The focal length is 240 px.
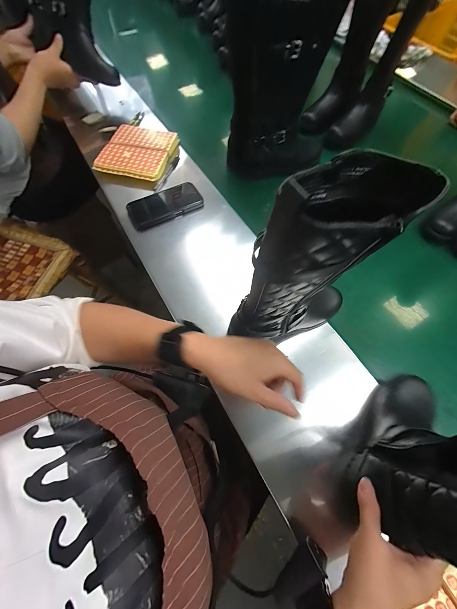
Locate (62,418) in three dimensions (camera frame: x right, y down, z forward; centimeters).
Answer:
(-13.1, 9.0, 18.4)

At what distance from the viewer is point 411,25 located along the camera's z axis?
524 millimetres

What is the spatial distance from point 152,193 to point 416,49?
1212 mm

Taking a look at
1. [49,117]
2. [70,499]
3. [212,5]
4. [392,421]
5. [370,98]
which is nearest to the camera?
[70,499]

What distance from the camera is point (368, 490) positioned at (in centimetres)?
27.7

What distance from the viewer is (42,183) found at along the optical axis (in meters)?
0.807

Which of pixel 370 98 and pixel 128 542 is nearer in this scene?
pixel 128 542

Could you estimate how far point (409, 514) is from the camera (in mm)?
239

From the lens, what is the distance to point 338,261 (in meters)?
0.184

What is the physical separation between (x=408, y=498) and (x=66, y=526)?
310mm

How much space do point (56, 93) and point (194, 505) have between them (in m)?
1.029

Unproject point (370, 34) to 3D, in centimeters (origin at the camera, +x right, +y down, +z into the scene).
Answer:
(37.4, -71.4, 62.1)

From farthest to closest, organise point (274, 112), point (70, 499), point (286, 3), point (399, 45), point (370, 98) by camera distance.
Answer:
point (370, 98) > point (399, 45) > point (274, 112) > point (286, 3) > point (70, 499)

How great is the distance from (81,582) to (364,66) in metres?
1.106

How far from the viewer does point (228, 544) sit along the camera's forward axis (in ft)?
1.156

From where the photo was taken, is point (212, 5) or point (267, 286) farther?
point (212, 5)

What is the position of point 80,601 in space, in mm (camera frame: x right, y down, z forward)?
(-88, 175, 139)

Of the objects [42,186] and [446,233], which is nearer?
[446,233]

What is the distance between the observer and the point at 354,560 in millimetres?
247

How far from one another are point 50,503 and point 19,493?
2.0 centimetres

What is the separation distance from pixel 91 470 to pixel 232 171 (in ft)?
2.319

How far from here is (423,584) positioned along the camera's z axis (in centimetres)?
22.4

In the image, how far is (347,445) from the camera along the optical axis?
1.234ft
